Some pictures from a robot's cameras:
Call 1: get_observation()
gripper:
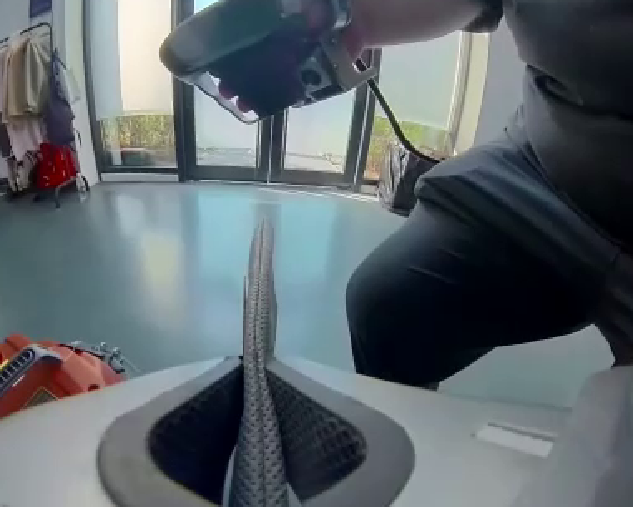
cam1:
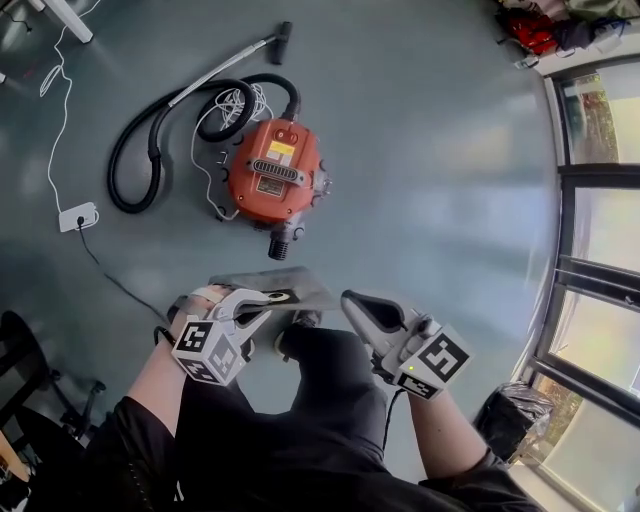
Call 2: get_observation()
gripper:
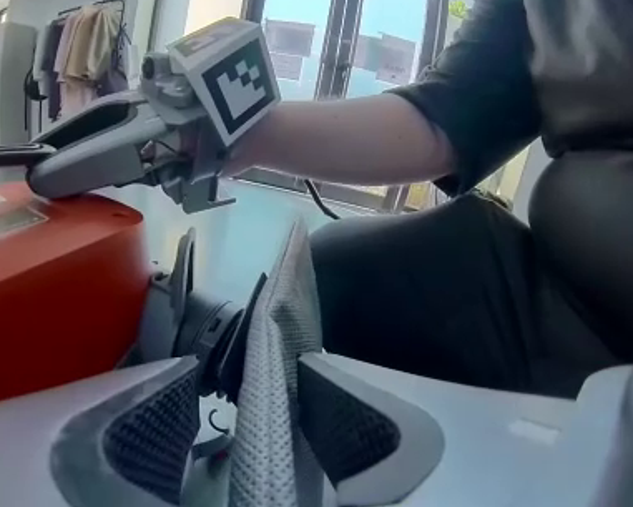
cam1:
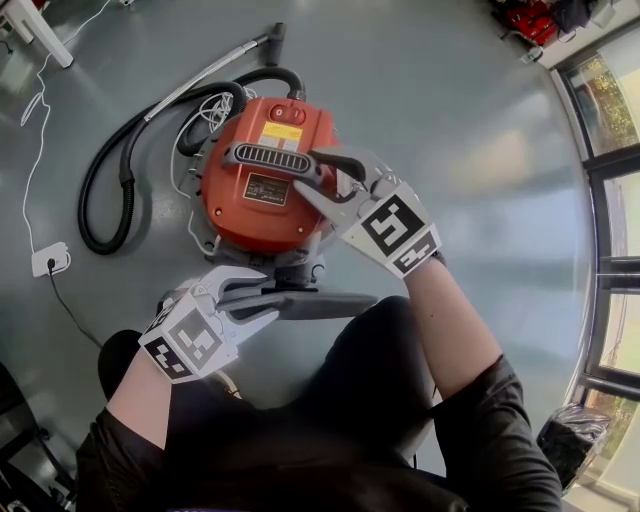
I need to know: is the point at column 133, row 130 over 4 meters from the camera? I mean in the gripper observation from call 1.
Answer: No.
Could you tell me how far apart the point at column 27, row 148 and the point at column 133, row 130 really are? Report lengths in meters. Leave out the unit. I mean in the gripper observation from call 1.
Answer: 0.97
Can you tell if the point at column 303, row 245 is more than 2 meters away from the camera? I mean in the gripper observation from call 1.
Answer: No.
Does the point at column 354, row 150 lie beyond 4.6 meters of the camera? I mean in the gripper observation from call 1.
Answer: No.
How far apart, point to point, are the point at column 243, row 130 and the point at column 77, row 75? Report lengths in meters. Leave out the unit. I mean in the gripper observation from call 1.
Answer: 1.60
